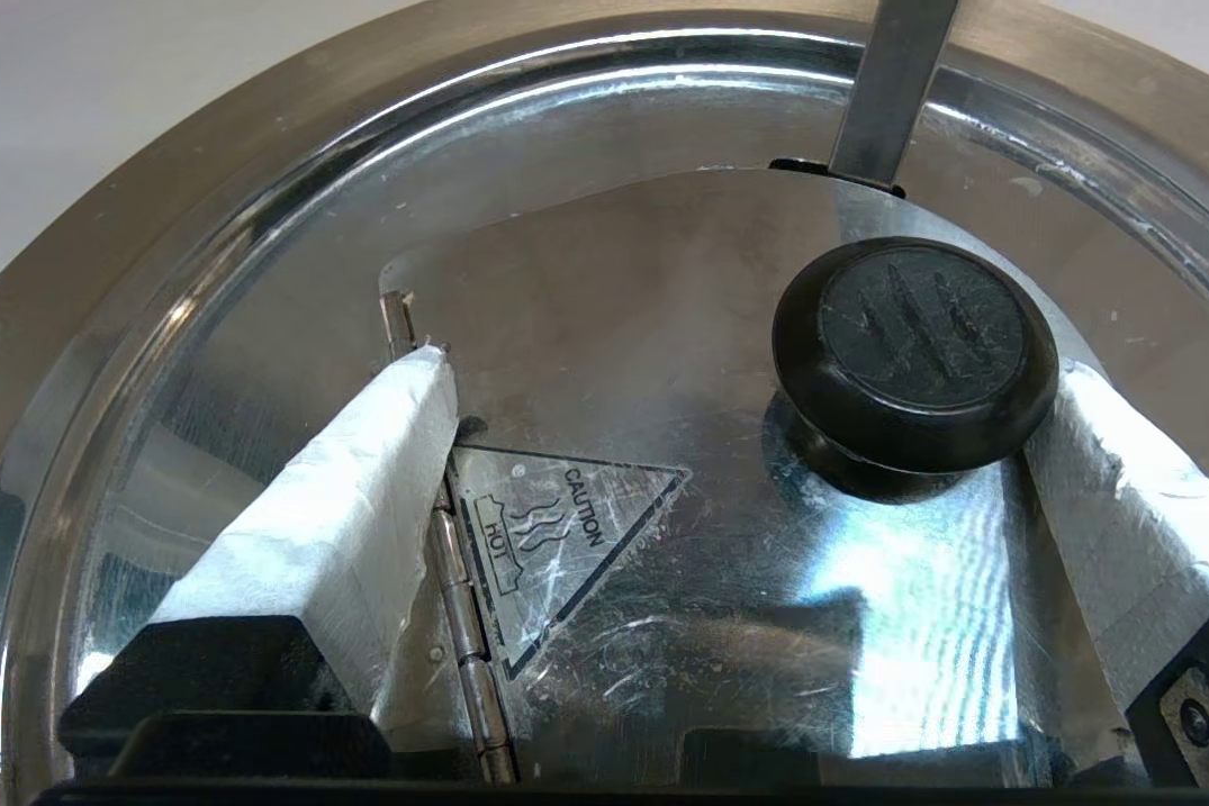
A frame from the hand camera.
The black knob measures 3.4 cm across.
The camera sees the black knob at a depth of 8.9 cm.
